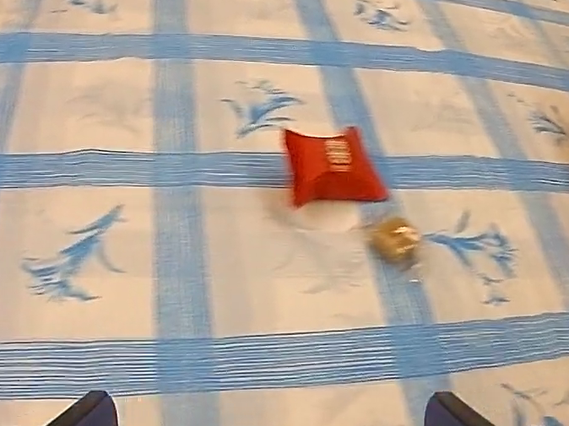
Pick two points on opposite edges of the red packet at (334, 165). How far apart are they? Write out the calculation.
True size ≈ 3.8 cm
Endpoints: (333, 135), (337, 202)
Apparent size = √((337 − 333)² + (202 − 135)²) = 67 px
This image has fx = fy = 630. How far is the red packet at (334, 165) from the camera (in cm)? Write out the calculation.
Distance = focal length × true size ÷ apparent size = 630 × 3.8 ÷ 67 = 35.7 cm
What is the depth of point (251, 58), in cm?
42.7
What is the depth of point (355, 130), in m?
0.369
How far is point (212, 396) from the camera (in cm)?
27.4
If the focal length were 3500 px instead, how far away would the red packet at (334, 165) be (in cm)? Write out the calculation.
Distance = focal length × true size ÷ apparent size = 3500 × 3.8 ÷ 67 = 198.5 cm
